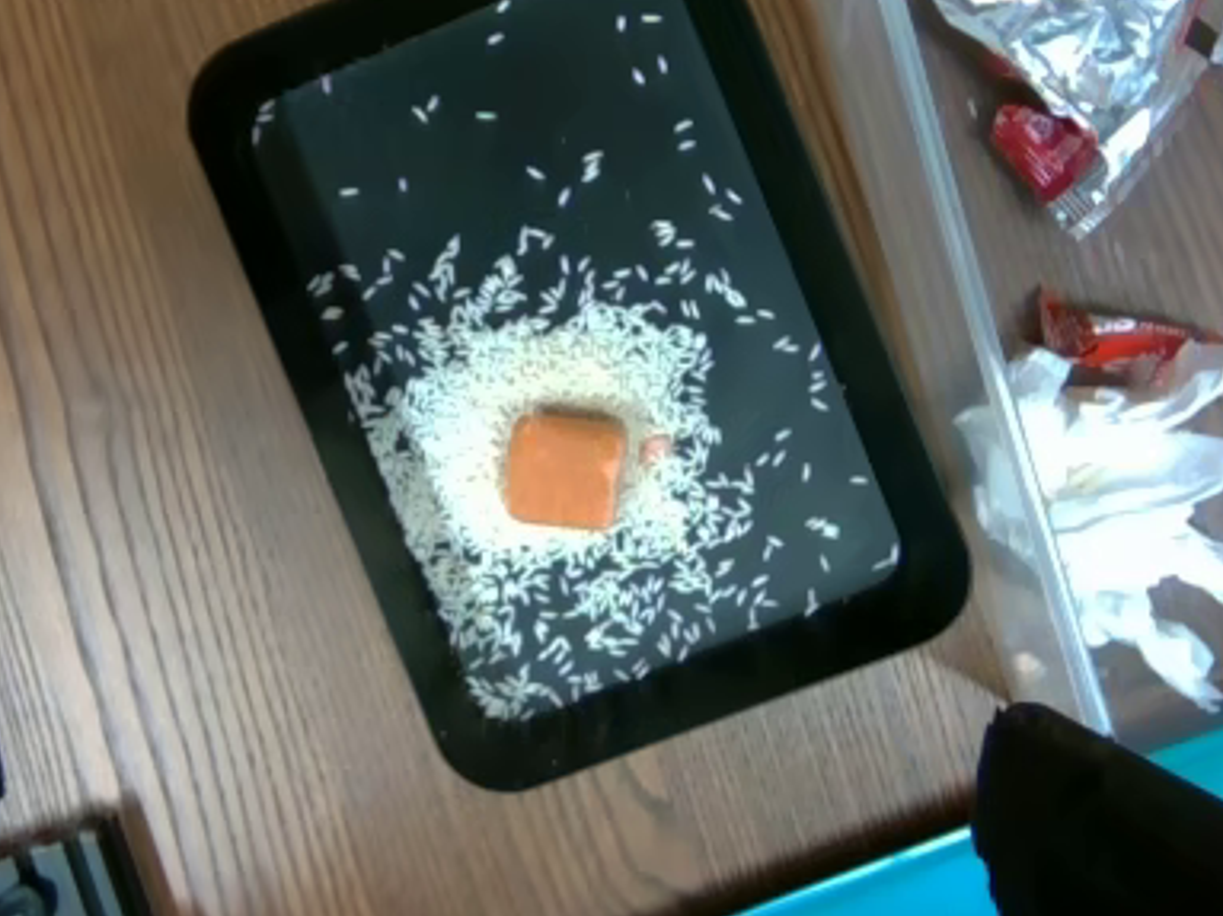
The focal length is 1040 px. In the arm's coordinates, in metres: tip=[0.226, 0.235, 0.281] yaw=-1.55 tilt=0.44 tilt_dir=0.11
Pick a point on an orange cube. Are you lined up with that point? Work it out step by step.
Orange cube: pixel (566, 451)
Spot straight below the gripper: (519, 462)
Gap right in the image ≈ 0.016 m
Gap up in the image ≈ 0.005 m
Image right, in the arm's axes = (cos(yaw), sin(yaw)) = (cos(-1.55), sin(-1.55)) = (0.021, -1.000)
Image up, in the arm's axes = (-sin(yaw), cos(yaw)) = (1.000, 0.021)
Move = gap right * image right + gap up * image up = 0.016 * (0.021, -1.000) + 0.005 * (1.000, 0.021) = (0.005, -0.016) m
Goal = tip + move = (0.226, 0.235) + (0.005, -0.016) = (0.231, 0.219) m
Distance to move = sqrt(0.005^2 + (-0.016)^2) = 0.017 m
Lined up (within 0.02 m)? 0.017 < 0.02, so yes
